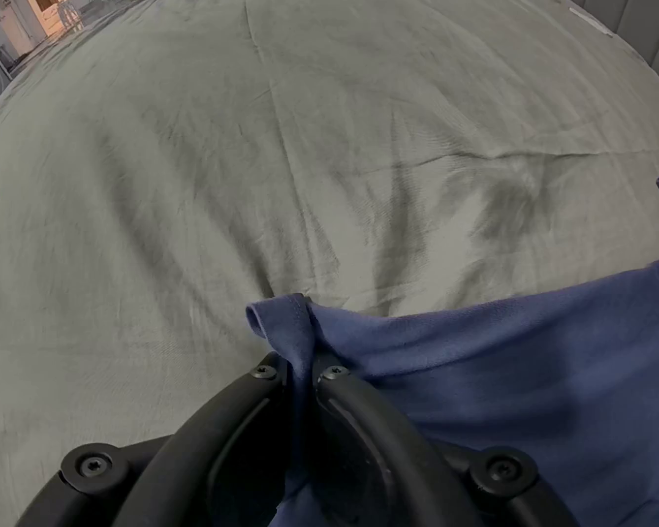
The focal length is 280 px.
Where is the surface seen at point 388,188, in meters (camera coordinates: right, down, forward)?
(0.027, -0.034, 0.123)

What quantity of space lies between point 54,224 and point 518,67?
1.272 ft

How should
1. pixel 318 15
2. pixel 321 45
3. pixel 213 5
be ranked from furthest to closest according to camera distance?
pixel 213 5 → pixel 318 15 → pixel 321 45

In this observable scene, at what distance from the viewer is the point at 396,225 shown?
11.8cm

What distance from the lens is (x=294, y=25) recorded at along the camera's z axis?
19.4 cm

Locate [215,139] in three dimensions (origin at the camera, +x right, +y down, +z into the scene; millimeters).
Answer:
(-63, -68, 136)

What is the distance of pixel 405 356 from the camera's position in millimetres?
105

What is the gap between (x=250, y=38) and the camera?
0.613ft

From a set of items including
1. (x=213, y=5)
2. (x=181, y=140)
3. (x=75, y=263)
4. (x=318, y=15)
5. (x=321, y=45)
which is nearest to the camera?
(x=75, y=263)

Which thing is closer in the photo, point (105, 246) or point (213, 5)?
point (105, 246)

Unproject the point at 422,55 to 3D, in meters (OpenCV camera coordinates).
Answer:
(0.077, -0.158, 0.171)

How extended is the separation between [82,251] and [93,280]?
2.3 cm

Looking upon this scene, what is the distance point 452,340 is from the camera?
105mm

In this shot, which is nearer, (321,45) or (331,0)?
(321,45)

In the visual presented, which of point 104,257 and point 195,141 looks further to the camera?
point 195,141

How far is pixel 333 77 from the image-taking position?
156mm

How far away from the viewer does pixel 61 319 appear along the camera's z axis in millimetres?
98

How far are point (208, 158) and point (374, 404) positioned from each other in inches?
5.29

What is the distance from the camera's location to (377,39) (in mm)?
181

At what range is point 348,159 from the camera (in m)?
0.130

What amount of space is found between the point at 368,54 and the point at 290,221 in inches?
6.08

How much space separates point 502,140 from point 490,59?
119 millimetres

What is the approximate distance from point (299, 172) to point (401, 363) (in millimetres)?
95
